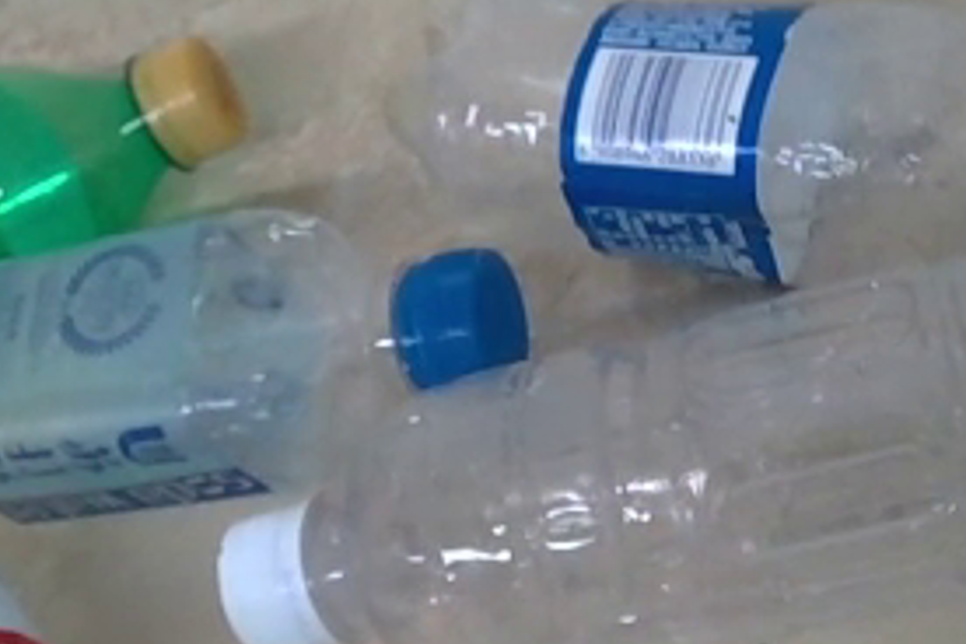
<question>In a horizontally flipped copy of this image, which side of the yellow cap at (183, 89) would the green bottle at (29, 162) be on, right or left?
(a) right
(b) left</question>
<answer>a</answer>
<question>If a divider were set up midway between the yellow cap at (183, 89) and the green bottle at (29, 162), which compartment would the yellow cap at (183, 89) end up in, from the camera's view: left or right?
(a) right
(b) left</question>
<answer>a</answer>
